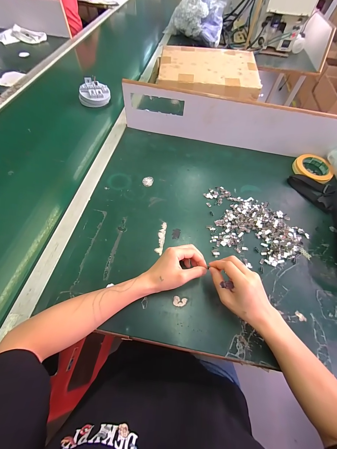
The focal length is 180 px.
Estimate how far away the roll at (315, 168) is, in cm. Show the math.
Opposite edges: (293, 161), (333, 175)
Real size ≈ 12.9 cm
Apparent size = √((333 - 293)² + (175 - 161)²) = 42 px
Distance from the camera = focal length · real size / apparent size = 180 · 12.9 / 42 = 55.3 cm
